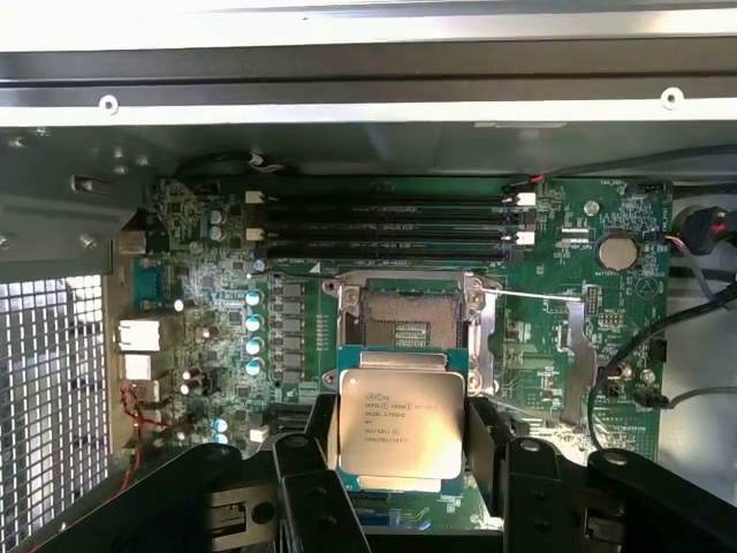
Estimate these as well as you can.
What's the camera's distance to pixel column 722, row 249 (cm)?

26.4 cm.

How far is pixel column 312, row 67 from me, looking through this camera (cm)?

10.9 cm.

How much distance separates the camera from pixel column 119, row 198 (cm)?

21.1 cm.

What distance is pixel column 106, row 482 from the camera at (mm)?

242 mm.

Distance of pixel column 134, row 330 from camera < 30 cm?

Yes.

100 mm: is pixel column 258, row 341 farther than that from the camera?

Yes.

